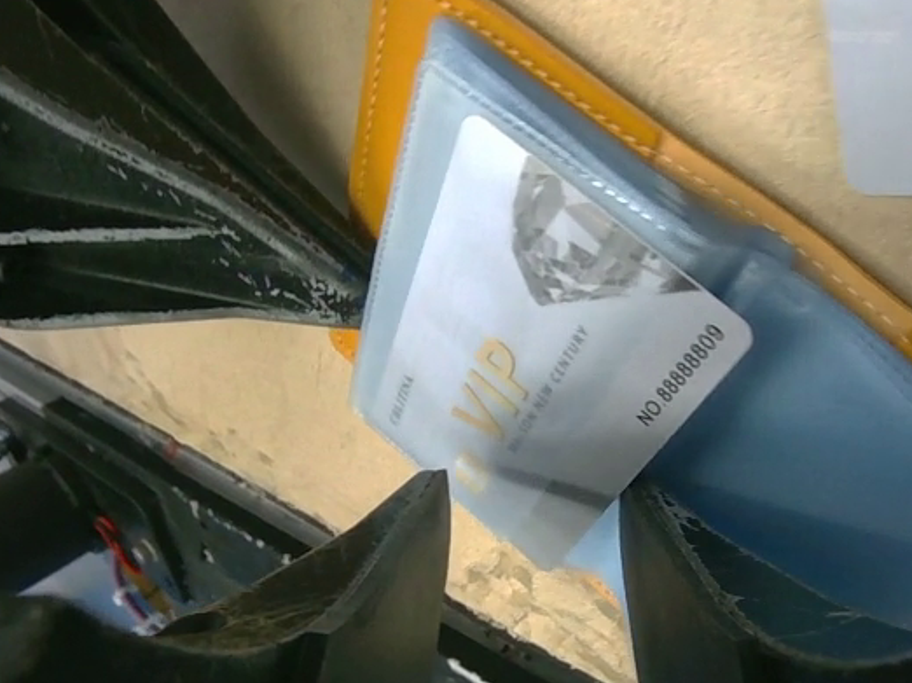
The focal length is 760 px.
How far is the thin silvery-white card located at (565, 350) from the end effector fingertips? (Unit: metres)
roughly 0.037 metres

